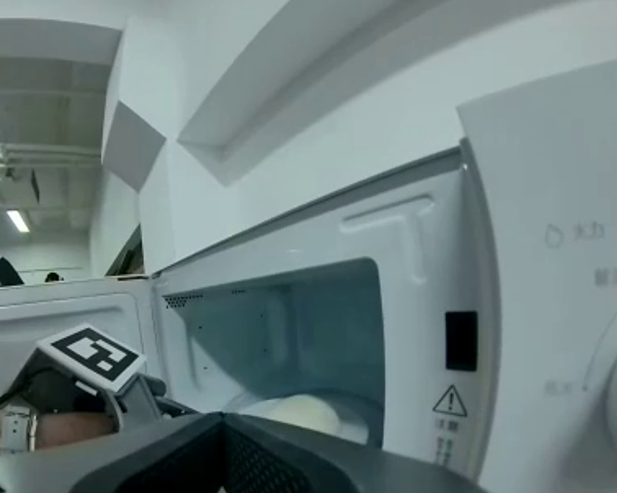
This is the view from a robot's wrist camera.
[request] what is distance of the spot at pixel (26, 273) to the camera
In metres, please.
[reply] 2.550 metres
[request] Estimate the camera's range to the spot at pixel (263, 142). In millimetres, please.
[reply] 703 millimetres
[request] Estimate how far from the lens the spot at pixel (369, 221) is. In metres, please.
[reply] 0.117 metres
